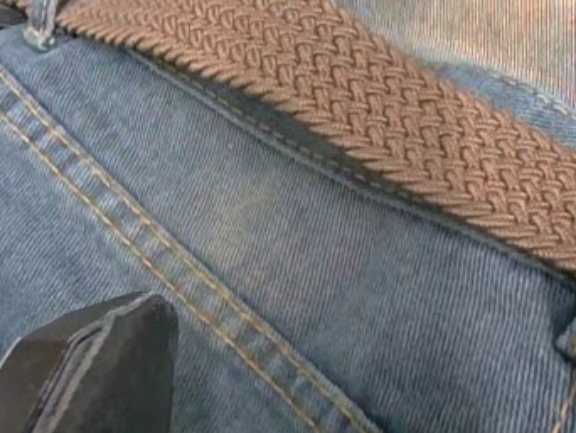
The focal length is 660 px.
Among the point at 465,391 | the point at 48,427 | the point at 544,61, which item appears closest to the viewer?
the point at 48,427

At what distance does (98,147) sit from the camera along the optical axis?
0.143m

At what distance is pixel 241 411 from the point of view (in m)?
0.120

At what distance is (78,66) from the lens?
16.8cm

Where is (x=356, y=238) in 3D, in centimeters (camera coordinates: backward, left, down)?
(-13.3, -1.4, 0.4)

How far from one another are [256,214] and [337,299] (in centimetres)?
2.6

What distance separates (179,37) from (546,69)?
0.087 metres

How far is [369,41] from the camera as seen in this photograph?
0.149m

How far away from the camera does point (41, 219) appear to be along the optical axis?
133 mm

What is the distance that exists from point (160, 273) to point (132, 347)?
0.046m

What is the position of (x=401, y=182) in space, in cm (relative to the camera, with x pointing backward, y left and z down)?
(-12.8, -2.2, -0.7)

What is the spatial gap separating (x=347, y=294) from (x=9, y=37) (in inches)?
4.24

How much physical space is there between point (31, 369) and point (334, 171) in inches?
3.33

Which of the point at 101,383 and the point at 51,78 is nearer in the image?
the point at 101,383

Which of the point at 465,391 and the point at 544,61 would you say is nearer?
the point at 465,391

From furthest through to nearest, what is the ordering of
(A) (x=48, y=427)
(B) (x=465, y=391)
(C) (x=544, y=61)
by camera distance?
1. (C) (x=544, y=61)
2. (B) (x=465, y=391)
3. (A) (x=48, y=427)

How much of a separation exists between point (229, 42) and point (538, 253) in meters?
0.085

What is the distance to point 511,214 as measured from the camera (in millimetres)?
120

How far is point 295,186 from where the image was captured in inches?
5.65

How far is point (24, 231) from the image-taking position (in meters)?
0.133

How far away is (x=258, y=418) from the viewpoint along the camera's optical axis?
11.8 centimetres

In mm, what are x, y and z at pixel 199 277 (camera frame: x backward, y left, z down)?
(-125, 17, 11)
